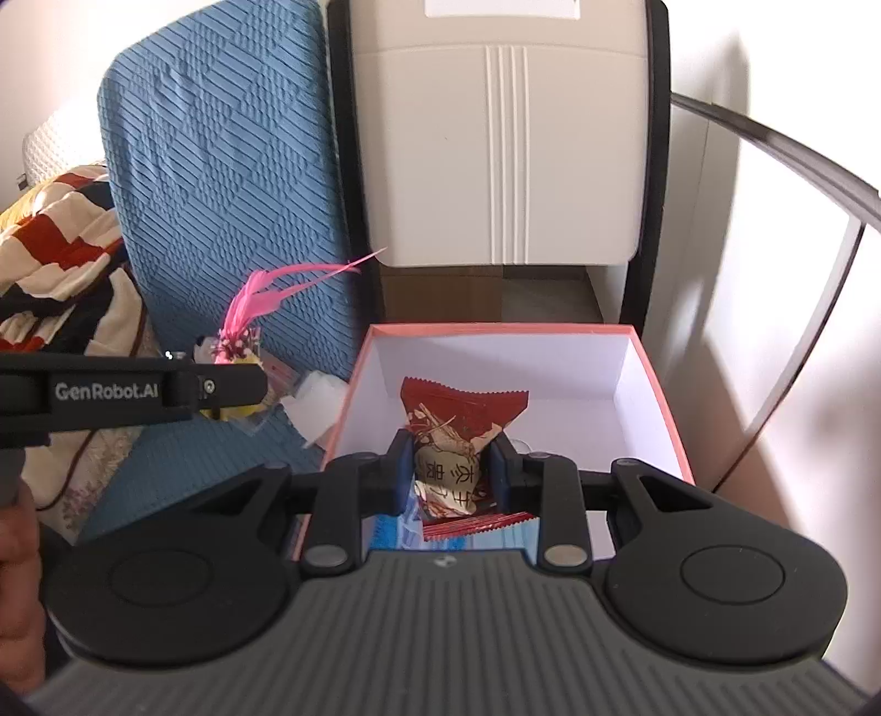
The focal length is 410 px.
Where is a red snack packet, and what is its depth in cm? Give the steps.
Location: (451, 423)
Opposite edges: (464, 391), (483, 531)
Apparent size = sqrt((483 - 464)^2 + (531 - 391)^2) = 141 px
Actual size: about 4.9 cm
Depth = focal length * actual size / apparent size = 410 * 4.9 / 141 = 14.2 cm
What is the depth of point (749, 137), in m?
0.338
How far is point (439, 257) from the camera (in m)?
0.440
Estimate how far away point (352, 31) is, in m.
0.310
